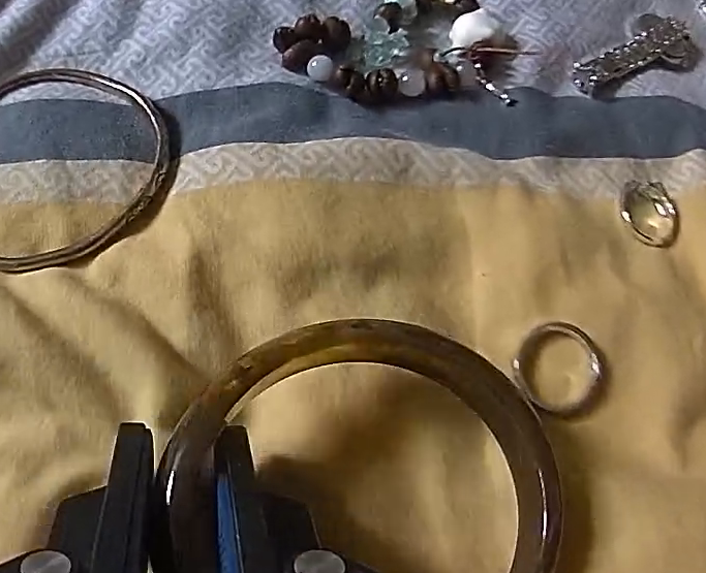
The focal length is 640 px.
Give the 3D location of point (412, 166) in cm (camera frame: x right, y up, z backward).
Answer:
(1.6, 3.1, -16.4)

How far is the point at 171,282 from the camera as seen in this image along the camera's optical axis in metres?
0.141

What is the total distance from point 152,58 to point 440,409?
12.8cm

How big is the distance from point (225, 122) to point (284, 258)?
4.5 cm

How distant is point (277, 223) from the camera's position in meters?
0.151

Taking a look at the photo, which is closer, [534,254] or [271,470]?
[271,470]

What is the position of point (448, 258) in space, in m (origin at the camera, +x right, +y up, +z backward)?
(0.023, 0.007, -0.153)

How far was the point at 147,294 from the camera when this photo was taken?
0.456ft

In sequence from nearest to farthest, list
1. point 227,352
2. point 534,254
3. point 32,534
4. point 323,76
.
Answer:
1. point 32,534
2. point 227,352
3. point 534,254
4. point 323,76

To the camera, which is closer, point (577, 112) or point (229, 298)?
point (229, 298)

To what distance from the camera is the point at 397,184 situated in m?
0.161

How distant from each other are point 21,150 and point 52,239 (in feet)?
0.107

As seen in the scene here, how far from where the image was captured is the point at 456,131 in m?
0.172

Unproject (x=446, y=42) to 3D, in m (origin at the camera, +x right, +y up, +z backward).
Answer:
(0.032, 0.074, -0.187)

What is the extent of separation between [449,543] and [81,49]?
6.69 inches

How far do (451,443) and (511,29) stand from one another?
0.136 metres

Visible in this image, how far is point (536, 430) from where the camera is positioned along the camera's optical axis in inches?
4.93

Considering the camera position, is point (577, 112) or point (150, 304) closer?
point (150, 304)

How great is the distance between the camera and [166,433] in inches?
4.74

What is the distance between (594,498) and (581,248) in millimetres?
63

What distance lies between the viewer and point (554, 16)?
203 mm

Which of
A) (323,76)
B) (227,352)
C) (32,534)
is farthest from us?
(323,76)

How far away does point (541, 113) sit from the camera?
0.179m
